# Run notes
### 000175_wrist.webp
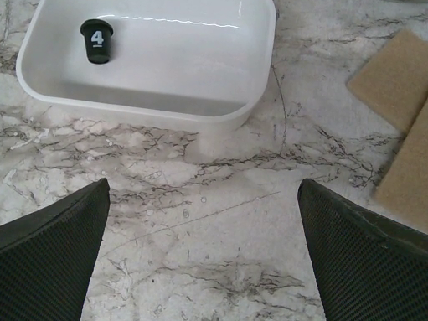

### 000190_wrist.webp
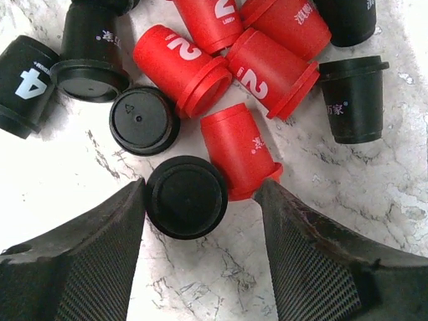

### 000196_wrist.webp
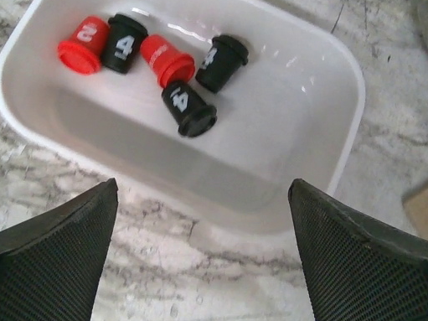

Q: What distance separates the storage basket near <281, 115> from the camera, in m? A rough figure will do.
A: The image puts the storage basket near <281, 115> at a depth of 0.29 meters.
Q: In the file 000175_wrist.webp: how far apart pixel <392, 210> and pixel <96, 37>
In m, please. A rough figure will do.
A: Pixel <392, 210> and pixel <96, 37> are 0.35 meters apart.
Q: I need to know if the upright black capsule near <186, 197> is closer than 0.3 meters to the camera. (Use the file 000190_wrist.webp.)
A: Yes.
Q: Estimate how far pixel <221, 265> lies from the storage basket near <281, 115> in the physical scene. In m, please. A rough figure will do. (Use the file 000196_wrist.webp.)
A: Pixel <221, 265> lies at a distance from the storage basket near <281, 115> of about 0.14 meters.
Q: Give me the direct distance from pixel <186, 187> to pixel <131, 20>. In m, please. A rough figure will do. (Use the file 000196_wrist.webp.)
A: The vector from pixel <186, 187> to pixel <131, 20> has a length of 0.14 meters.
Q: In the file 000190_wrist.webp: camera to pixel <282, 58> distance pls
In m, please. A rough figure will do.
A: The camera sees pixel <282, 58> at a depth of 0.16 meters.
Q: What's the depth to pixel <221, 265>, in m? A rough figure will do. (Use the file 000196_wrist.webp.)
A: Looking through the camera, pixel <221, 265> is about 0.27 meters away.
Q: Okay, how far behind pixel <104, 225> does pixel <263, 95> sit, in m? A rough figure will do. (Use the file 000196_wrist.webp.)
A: Behind pixel <104, 225>, at a greater camera distance, sits pixel <263, 95>, by 0.16 meters.
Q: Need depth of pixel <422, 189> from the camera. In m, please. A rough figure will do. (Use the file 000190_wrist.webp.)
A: The camera sees pixel <422, 189> at a depth of 0.20 meters.
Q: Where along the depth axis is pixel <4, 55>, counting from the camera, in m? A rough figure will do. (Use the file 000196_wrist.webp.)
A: Pixel <4, 55> lies at roughly 0.22 meters from the camera.
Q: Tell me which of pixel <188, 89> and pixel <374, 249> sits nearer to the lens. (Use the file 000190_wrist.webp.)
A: Comparing pixel <188, 89> and pixel <374, 249>, the smaller distance from the camera belongs to pixel <374, 249>.
